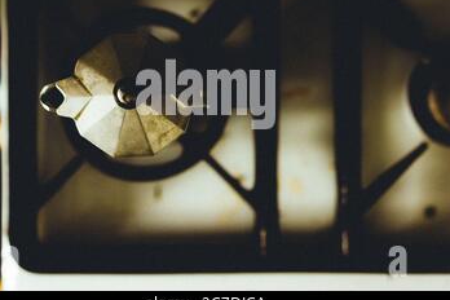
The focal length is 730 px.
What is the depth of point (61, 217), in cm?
56.2
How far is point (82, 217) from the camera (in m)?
0.565
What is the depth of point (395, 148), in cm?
56.1
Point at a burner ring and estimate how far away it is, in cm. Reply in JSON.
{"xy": [197, 124], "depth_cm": 55.5}
